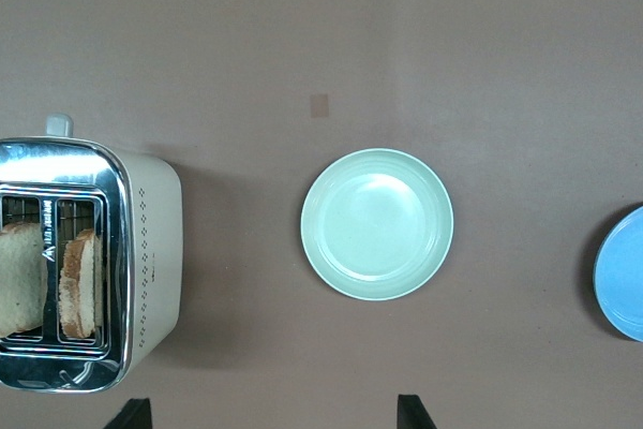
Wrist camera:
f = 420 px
If the image were mirrored left to right before planning, on which side, right or left, would the toaster at x=56, y=180 appear?
(A) right
(B) left
Answer: (A) right
Suppose a toy car drives from the toaster at x=56, y=180 straight to the photo's left side. Does it have to cross the middle of the photo?
(A) no
(B) yes
Answer: (A) no
To get the bread slice at x=3, y=271 more centred, should the arm rotate the camera a bit left?
(A) no
(B) yes
Answer: (B) yes
Which way should the bread slice at x=3, y=271 slide to get closer to the centre of the photo, left or right?
(A) right
(B) left
Answer: (A) right
